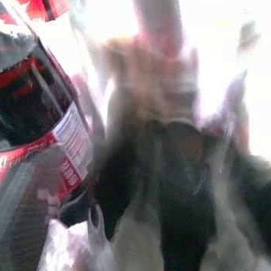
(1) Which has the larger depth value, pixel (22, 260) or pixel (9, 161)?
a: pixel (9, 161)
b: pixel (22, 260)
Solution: a
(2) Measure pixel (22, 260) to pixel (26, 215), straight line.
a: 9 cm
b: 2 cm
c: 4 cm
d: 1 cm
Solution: d
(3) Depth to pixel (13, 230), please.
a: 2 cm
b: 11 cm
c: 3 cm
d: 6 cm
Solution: d
